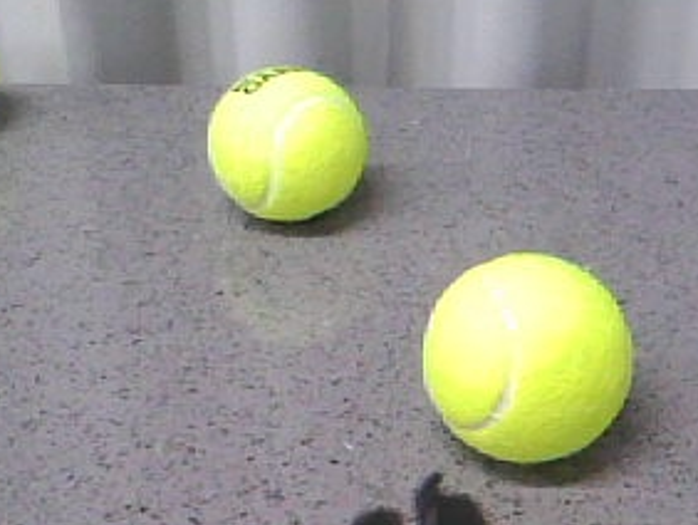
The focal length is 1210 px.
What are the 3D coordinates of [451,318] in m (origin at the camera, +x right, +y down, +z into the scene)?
(0.032, 0.017, 0.377)

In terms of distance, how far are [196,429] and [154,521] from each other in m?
0.05

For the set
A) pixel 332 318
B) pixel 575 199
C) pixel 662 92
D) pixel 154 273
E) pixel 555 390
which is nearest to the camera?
pixel 555 390

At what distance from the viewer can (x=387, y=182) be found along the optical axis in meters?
0.58

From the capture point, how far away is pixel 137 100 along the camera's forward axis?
0.68 metres

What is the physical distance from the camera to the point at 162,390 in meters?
0.44

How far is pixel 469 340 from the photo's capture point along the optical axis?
36.9 cm

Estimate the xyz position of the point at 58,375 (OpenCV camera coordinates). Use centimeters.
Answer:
(-10.5, 4.1, 44.6)

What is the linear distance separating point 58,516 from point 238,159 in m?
0.18

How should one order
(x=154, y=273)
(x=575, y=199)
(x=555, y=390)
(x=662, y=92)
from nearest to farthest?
(x=555, y=390), (x=154, y=273), (x=575, y=199), (x=662, y=92)

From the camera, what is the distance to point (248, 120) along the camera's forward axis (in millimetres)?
509

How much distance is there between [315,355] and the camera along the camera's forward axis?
0.45 m

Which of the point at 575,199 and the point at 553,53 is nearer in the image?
the point at 575,199

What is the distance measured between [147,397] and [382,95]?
0.984 feet

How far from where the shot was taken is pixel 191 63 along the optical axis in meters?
0.71

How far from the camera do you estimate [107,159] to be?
0.61 meters

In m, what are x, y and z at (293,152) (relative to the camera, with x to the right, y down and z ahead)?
(-0.023, -0.046, 0.506)

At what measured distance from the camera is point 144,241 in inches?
21.00

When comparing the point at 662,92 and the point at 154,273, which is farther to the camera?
the point at 662,92

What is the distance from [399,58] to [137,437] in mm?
349

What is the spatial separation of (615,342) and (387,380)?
0.314 feet

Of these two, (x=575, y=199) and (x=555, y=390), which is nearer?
(x=555, y=390)

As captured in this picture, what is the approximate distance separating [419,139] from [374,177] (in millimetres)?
50
